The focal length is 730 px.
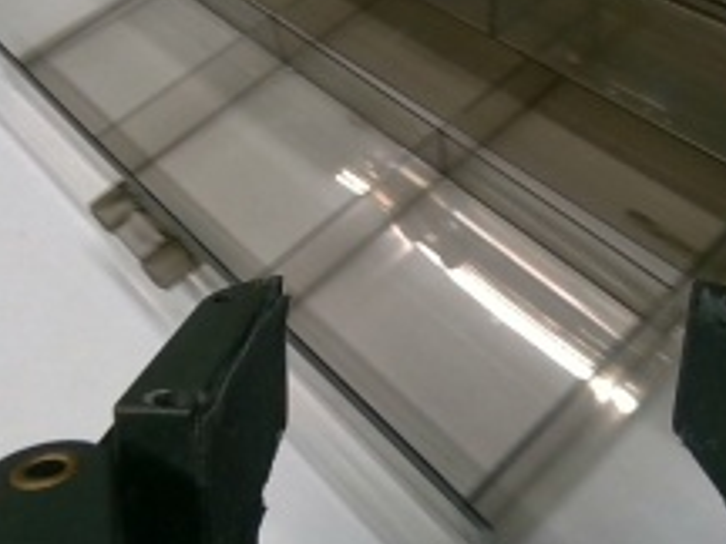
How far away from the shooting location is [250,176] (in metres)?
0.215

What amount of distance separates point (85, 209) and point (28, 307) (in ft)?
0.109

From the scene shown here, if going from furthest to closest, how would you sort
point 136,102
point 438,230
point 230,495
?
point 136,102
point 438,230
point 230,495

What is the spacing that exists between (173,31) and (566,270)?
0.537 feet

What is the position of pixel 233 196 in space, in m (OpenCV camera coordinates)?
(-0.036, -0.022, 0.212)

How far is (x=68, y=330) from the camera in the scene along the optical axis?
0.195 metres

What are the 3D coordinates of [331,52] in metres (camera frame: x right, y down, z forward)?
(-0.010, -0.071, 0.238)

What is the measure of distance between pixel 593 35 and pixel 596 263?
0.057 metres

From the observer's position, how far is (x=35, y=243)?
21.4 cm

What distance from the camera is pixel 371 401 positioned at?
6.68 inches

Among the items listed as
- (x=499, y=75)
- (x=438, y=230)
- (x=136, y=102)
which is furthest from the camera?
(x=136, y=102)

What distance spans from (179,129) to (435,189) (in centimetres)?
8.5

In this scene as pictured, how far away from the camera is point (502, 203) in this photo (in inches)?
7.68

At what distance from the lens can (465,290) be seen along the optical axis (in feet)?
0.597

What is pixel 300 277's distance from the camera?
193 mm

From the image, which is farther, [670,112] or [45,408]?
[45,408]

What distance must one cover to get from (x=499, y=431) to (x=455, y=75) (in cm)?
11.4

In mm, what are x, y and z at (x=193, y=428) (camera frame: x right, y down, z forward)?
(-15, 14, 66)

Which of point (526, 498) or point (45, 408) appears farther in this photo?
point (45, 408)

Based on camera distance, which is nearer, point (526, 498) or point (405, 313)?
point (526, 498)

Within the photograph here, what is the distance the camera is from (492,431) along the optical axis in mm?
161

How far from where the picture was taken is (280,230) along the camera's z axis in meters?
0.202

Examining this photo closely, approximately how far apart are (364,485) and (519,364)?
45mm
